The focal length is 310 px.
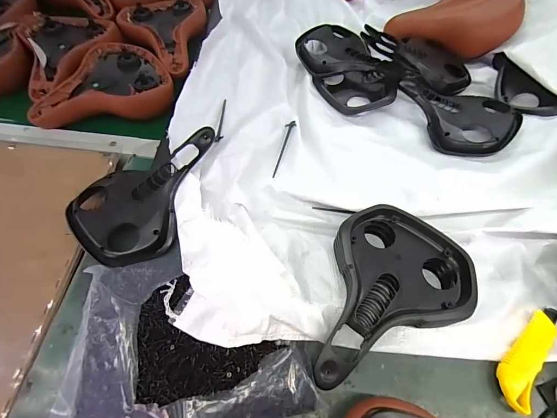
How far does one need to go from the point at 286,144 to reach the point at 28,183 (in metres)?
0.440

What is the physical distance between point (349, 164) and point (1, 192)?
0.564 meters

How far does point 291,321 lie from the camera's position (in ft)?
1.194

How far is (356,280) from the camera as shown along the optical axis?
1.276 ft

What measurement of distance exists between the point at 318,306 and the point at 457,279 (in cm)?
18.6

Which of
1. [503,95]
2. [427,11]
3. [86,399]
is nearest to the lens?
[86,399]

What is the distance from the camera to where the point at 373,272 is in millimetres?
408

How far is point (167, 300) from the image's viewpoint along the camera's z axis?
14.91 inches

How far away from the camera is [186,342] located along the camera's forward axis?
381 millimetres

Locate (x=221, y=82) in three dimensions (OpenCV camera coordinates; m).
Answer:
(-0.114, -0.252, 0.613)

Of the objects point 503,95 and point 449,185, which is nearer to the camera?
point 449,185

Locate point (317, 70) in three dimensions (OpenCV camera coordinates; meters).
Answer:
(0.078, -0.276, 0.612)

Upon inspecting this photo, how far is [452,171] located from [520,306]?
0.695 feet

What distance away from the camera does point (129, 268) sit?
0.419 metres

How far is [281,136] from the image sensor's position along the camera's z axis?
521 mm

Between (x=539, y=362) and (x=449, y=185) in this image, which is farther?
(x=449, y=185)

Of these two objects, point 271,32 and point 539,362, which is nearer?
point 539,362

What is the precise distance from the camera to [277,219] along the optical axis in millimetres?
472

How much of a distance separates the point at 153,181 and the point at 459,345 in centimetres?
48.6

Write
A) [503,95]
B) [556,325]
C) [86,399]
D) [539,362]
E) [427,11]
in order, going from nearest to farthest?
[86,399], [539,362], [556,325], [503,95], [427,11]

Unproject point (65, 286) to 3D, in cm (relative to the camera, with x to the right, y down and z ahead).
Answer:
(-29.9, 10.8, 43.1)

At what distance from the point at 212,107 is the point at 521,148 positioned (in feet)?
1.772

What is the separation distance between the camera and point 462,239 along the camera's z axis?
0.458 metres
